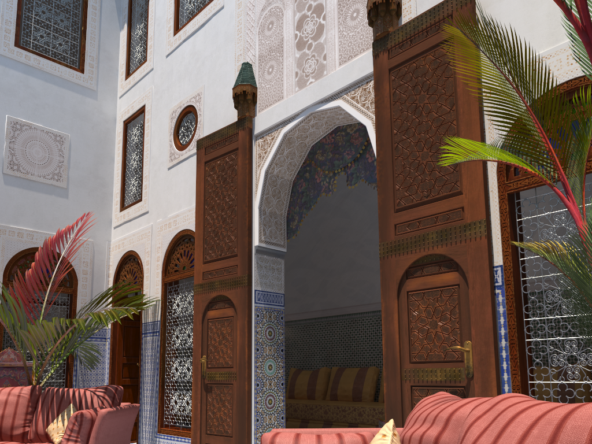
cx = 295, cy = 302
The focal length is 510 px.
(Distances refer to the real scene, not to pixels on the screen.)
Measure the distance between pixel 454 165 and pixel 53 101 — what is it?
4209 millimetres

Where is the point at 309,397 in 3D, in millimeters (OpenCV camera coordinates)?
(154, 1085, 5756)

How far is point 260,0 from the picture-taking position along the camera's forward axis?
3669 millimetres

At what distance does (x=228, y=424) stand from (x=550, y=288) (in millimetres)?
2885

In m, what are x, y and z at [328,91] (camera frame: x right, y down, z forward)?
(0.20, -1.27, 3.06)

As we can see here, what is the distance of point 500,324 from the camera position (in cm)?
218

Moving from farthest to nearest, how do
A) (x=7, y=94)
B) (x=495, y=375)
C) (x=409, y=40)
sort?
(x=7, y=94)
(x=409, y=40)
(x=495, y=375)

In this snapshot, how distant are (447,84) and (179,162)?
256cm

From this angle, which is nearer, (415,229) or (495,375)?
(495,375)

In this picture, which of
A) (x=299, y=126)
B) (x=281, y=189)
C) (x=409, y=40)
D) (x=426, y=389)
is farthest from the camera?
(x=281, y=189)

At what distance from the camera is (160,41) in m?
4.78

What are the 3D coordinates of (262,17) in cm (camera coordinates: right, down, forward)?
(-24, -204, 363)

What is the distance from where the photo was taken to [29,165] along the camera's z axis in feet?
15.3

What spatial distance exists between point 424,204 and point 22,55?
4.32m

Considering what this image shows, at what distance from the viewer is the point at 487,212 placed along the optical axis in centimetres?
223

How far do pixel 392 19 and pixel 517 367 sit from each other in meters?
1.92

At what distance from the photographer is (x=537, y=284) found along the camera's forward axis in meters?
4.33

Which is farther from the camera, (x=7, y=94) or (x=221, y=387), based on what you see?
(x=7, y=94)

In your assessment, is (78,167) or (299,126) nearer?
(299,126)

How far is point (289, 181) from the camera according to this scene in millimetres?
3606

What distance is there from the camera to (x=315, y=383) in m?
5.75

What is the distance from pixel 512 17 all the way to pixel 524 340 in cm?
145

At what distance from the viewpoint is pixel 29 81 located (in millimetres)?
4760
